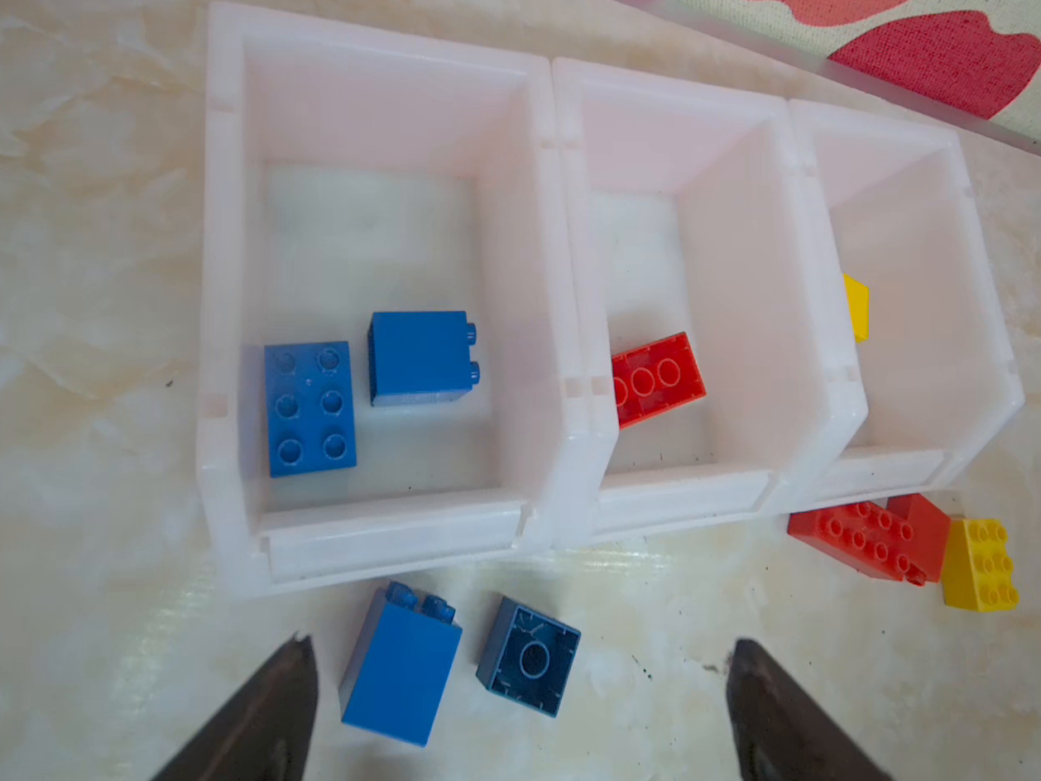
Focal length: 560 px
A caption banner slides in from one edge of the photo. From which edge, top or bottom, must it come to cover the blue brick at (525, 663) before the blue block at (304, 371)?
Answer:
bottom
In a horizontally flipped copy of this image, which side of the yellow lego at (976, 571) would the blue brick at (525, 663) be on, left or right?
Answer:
right
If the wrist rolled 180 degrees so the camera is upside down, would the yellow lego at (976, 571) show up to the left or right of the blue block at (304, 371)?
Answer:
left
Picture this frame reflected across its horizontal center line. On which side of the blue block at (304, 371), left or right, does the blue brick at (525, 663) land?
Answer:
right
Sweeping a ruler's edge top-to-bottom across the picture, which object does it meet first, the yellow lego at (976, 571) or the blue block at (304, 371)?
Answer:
the blue block
